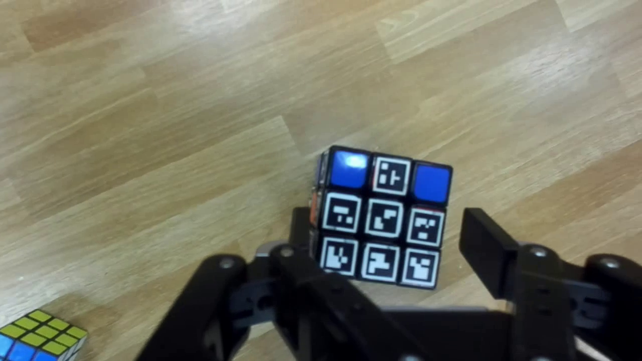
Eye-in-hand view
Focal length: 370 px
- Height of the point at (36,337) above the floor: 2 centimetres.
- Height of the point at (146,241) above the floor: 0 centimetres.
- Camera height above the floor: 21 centimetres.
